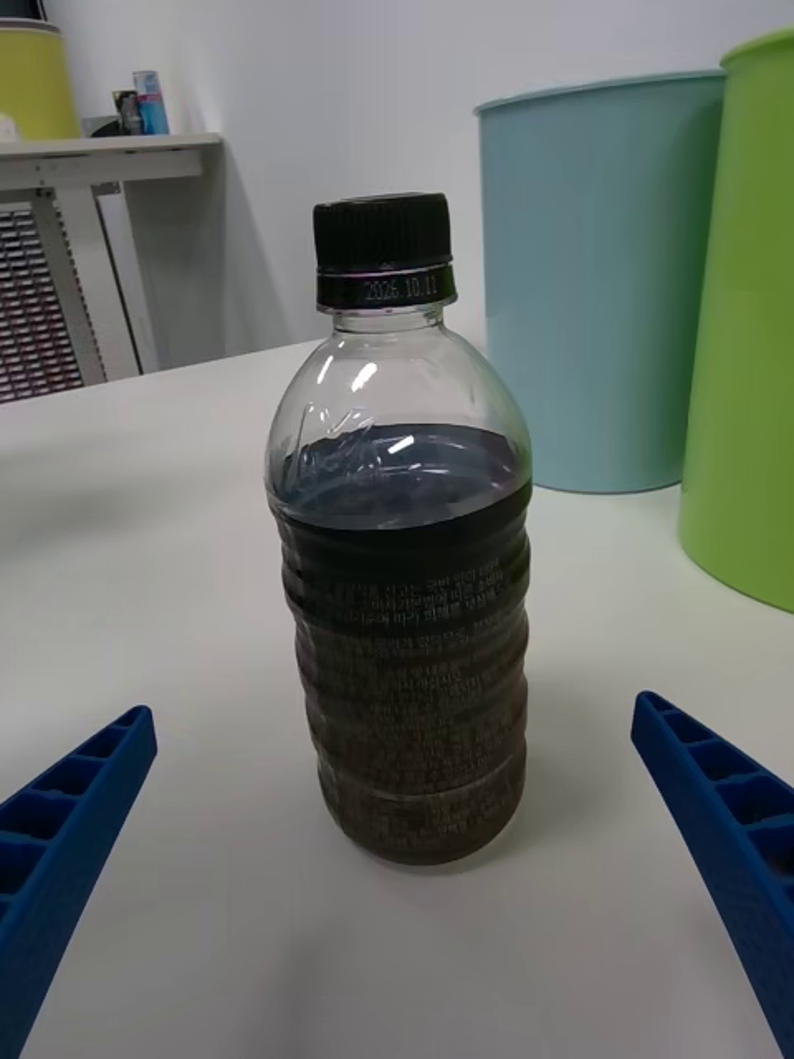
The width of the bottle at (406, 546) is 2.4 inches.
